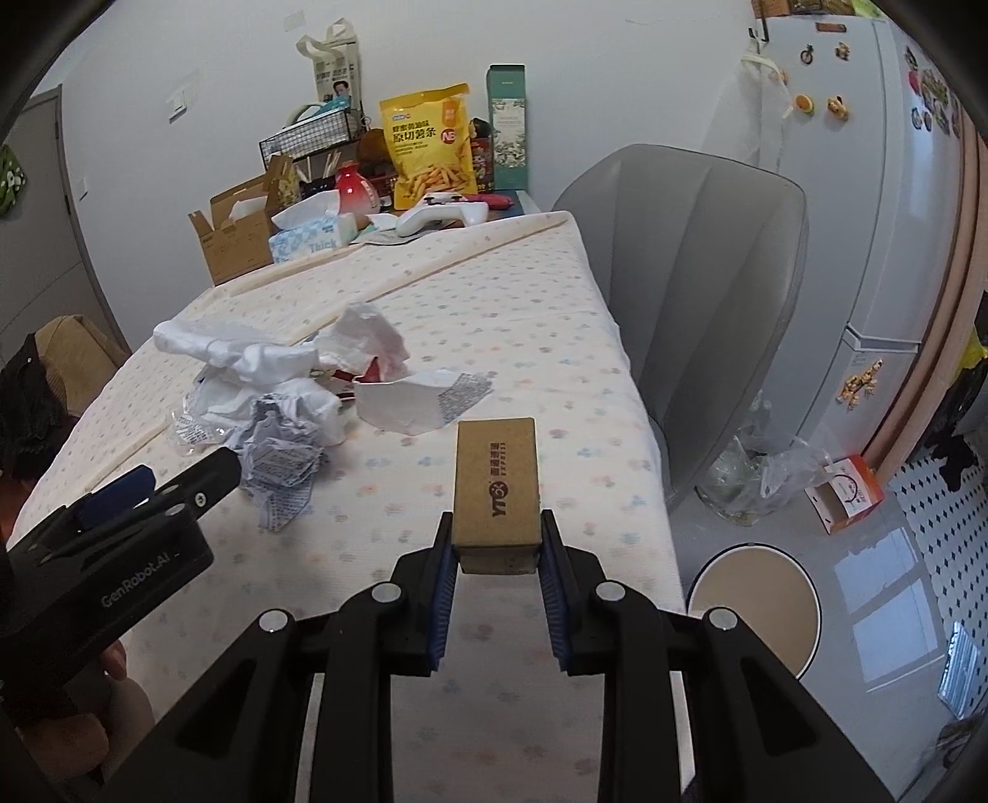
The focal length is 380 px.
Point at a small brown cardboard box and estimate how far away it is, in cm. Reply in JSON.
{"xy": [495, 497], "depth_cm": 11.0}
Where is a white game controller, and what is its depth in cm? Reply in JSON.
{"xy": [430, 210], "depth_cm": 53.6}
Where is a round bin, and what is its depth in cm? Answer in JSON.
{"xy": [756, 581], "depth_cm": 48.0}
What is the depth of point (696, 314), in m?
0.496
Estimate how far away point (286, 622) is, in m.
0.063
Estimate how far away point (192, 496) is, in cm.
10.6
